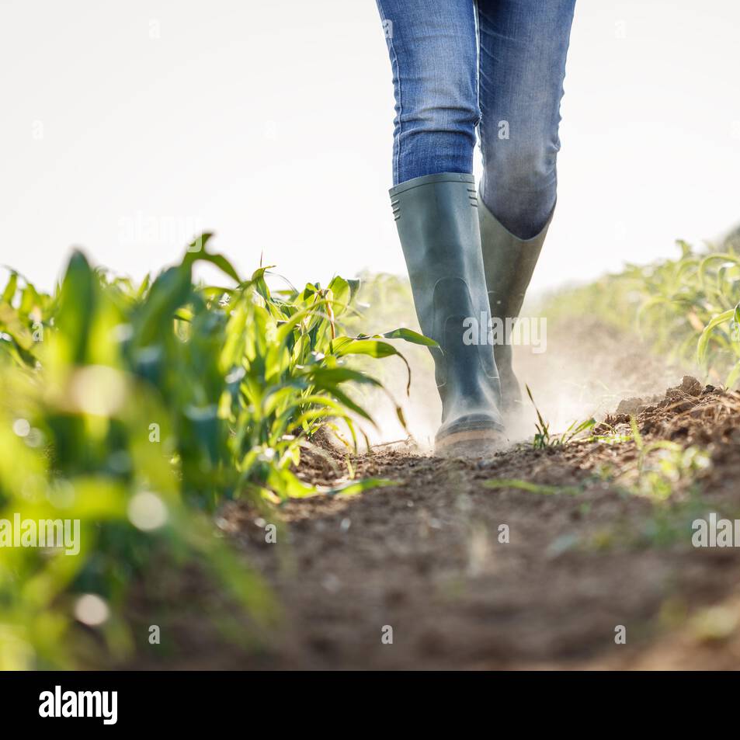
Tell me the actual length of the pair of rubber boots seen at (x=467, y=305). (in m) Approx. 0.403 m
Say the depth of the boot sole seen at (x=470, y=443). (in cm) Approx. 167.5 cm
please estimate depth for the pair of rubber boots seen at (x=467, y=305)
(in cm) Approx. 175.8 cm
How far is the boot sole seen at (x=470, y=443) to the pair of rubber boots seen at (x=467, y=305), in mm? Approx. 209 mm
